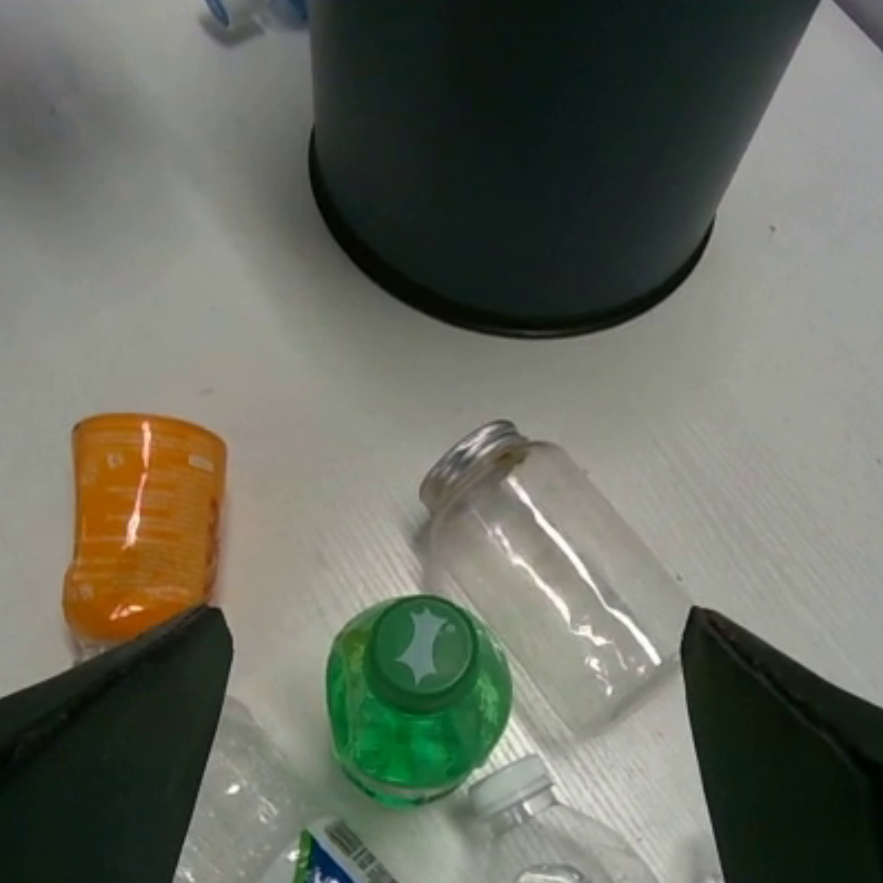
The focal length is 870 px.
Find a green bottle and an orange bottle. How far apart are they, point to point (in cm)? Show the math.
Green bottle: at (418, 675), depth ≈ 22.5 cm
Orange bottle: at (147, 469), depth ≈ 34.4 cm
Offset in the image plane ≈ 13.3 cm
Depth offset = 34.4 - 22.5 = 11.9 cm
Distance = sqrt(offset in the image plane^2 + depth offset^2) = sqrt(13.3^2 + 11.9^2) = 17.8 cm
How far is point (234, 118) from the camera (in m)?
0.487
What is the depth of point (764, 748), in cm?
11.0
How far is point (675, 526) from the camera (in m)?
0.426
